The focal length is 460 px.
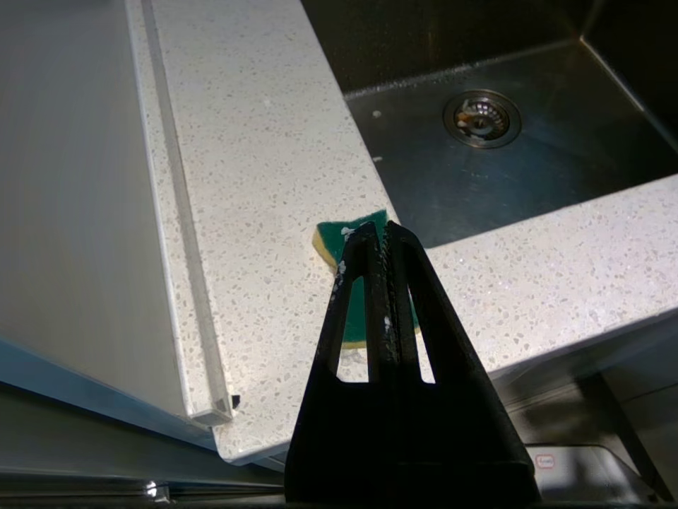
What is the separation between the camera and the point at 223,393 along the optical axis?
0.939 feet

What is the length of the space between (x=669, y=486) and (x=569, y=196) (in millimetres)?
658

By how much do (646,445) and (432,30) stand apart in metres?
0.950

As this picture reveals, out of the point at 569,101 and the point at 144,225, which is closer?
the point at 144,225

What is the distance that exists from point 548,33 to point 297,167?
0.603 m

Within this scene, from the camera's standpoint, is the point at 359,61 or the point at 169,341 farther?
the point at 359,61

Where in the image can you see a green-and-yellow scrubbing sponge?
(332, 236)

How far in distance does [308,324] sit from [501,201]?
40.3cm

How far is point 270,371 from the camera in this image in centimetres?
30.5

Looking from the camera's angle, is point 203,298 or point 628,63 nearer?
point 203,298

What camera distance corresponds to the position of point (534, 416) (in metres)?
1.041

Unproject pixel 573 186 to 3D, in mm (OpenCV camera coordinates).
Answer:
(324, -93, 627)

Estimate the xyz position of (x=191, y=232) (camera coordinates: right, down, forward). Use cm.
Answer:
(-11.1, -1.7, 34.1)

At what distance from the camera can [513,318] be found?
1.045 ft

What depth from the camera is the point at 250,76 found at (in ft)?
1.448

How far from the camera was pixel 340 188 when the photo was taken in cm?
37.5

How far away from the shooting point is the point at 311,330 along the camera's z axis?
31.9 cm

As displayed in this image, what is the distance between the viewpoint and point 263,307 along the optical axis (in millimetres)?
327

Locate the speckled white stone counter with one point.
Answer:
(256, 142)
